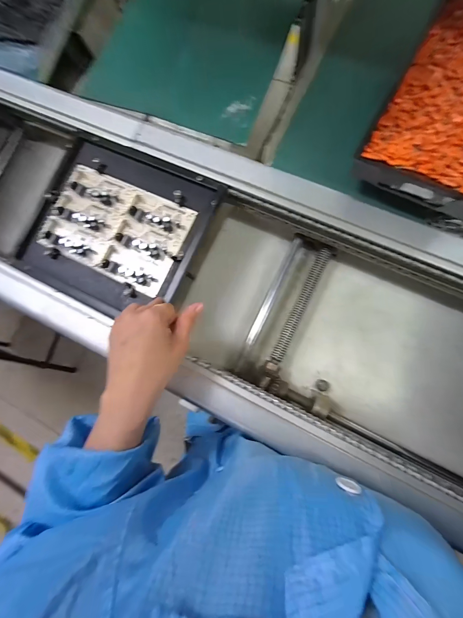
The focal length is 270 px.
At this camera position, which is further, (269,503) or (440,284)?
(440,284)

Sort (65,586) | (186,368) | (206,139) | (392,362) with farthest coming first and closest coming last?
(392,362), (206,139), (186,368), (65,586)

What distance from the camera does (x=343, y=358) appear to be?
45.0 cm

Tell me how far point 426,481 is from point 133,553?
1.060 feet

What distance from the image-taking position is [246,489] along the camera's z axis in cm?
23.0

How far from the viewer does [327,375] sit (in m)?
0.447

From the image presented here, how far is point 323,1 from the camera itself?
37.2cm

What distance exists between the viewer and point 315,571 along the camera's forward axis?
0.165 meters

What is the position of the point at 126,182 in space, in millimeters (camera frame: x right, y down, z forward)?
(-161, -193, 417)

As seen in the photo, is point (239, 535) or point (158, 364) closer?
point (239, 535)

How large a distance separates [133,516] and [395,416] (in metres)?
0.404

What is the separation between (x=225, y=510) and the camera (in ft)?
0.707

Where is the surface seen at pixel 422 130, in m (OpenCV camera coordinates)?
(0.212, -0.199, 0.303)

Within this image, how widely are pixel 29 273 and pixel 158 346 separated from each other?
10.56 inches

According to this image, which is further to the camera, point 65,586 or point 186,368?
point 186,368

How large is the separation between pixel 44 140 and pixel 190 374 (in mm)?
563

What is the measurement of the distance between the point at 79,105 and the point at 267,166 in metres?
0.321

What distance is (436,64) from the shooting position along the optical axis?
29.4cm

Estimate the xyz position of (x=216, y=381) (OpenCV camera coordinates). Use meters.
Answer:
(-0.020, 0.095, 0.355)

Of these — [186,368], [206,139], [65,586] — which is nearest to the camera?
[65,586]

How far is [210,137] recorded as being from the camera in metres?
0.404

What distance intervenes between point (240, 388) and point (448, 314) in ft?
1.211

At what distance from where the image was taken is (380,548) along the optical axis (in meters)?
0.192
